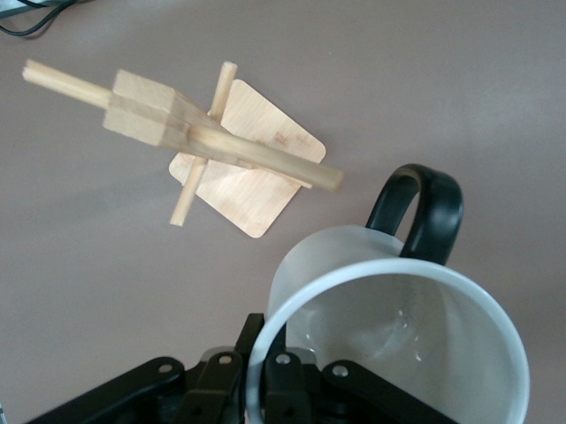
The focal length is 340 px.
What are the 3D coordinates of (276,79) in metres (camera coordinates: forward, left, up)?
(0.466, 0.013, 0.186)

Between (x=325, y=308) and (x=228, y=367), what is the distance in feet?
0.278

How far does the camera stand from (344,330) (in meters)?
0.183

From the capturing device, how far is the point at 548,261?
483mm

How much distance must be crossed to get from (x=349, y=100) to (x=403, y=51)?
9.6 cm

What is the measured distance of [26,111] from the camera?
1.564 ft

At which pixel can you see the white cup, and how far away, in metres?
[399,352], 0.173 metres

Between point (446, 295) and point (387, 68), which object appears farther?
point (387, 68)

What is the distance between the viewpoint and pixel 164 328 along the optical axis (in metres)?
0.503

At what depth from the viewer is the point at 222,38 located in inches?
18.20

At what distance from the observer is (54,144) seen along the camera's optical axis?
48.0cm

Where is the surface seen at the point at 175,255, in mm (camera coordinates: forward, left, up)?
(493, 159, -58)

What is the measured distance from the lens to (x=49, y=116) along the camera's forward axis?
477 millimetres

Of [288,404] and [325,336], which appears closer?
[288,404]

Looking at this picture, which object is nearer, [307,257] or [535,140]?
[307,257]

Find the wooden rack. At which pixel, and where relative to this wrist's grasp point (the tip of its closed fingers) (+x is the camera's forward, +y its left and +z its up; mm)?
[222,146], offset (4, 21, 96)

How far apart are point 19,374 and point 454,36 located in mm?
793

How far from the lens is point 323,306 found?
0.188 metres

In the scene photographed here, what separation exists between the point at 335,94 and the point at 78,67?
1.173 feet
